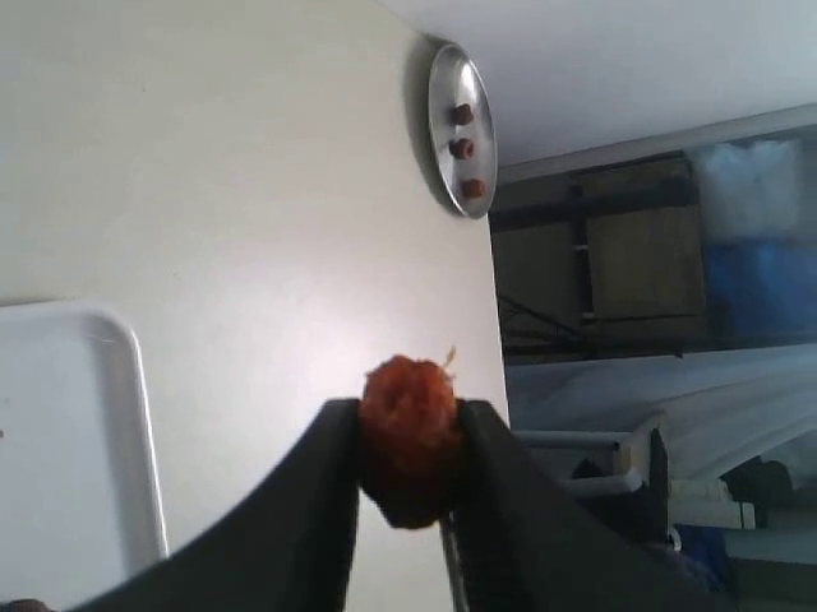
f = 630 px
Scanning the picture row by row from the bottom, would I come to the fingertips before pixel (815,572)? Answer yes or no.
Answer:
No
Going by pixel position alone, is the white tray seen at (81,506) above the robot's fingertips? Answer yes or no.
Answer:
No
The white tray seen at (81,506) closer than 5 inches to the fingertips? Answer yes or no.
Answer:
No
